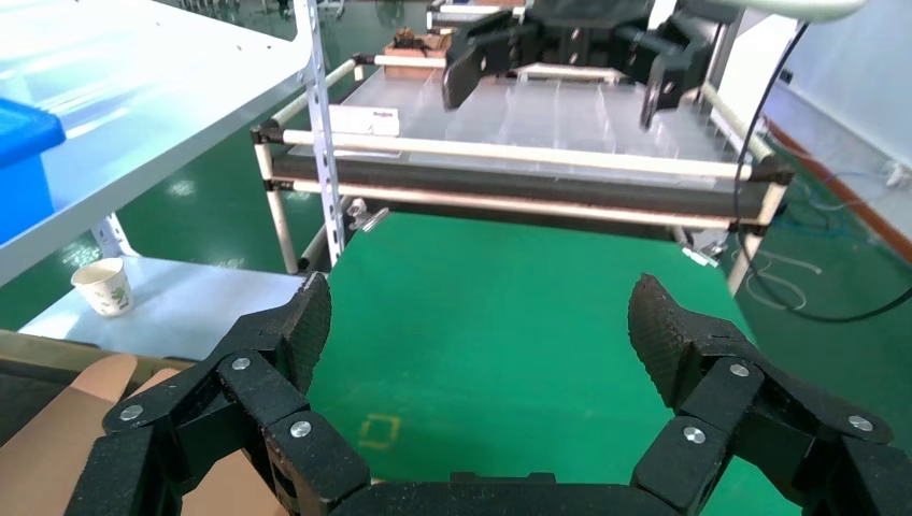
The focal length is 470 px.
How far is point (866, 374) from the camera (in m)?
1.521
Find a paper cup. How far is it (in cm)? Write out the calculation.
Position in the image: (99, 282)
Opposite edges: (94, 262), (109, 316)
Apparent span = sqrt((109 - 94)^2 + (316 - 262)^2) = 56 px
True span: about 9.5 cm
Distance = focal length * true span / apparent span = 470 * 9.5 / 56 = 79.7 cm
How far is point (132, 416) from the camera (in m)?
0.092
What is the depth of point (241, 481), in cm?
40.5
